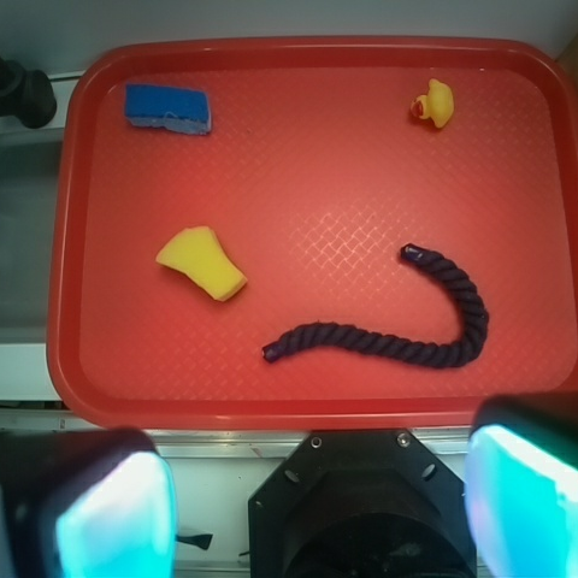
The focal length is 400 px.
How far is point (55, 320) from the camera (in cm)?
27.9
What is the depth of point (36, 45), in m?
0.290
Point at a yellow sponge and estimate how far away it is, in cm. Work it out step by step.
Position in the image: (204, 263)
Opposite edges: (174, 236), (233, 294)
Size in pixels = √((233 − 174)² + (294 − 236)²) = 83 px
True size ≈ 5.7 cm
Depth = focal length × true size ÷ size in pixels = 400 × 5.7 ÷ 83 = 27.5 cm
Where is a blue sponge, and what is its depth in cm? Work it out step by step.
Position in the image: (169, 106)
Opposite edges: (166, 129), (170, 87)
Size in pixels = √((170 − 166)² + (129 − 87)²) = 42 px
True size ≈ 3.3 cm
Depth = focal length × true size ÷ size in pixels = 400 × 3.3 ÷ 42 = 31.4 cm
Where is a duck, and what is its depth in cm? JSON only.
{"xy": [435, 104], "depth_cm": 29.0}
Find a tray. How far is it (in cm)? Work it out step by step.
Position in the image: (319, 192)
Opposite edges: (329, 37), (329, 428)
Size in pixels = 428 − 37 = 391 px
True size ≈ 29.2 cm
Depth = focal length × true size ÷ size in pixels = 400 × 29.2 ÷ 391 = 29.9 cm
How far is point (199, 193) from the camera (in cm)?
30.0
